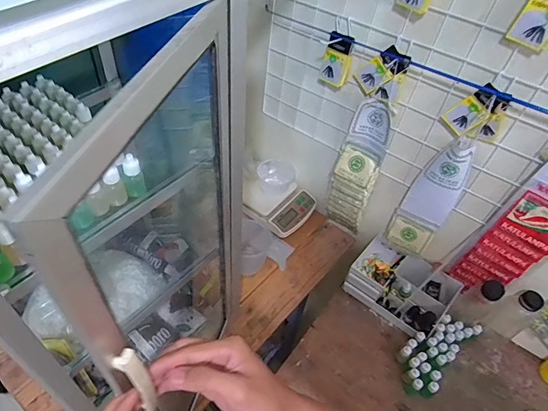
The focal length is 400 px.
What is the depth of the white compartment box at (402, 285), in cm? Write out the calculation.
Edge pixels: (360, 254), (447, 313)
Actual size ≈ 25.9 cm
Size in the image = √((447 − 360)² + (313 − 254)²) = 105 px
Depth = focal length × actual size ÷ size in the image = 400 × 25.9 ÷ 105 = 98.7 cm
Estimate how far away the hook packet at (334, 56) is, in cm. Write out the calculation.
Edge pixels: (345, 35), (331, 87)
Actual size ≈ 10.7 cm
Size in the image = √((345 − 331)² + (87 − 35)²) = 54 px
Depth = focal length × actual size ÷ size in the image = 400 × 10.7 ÷ 54 = 79.3 cm
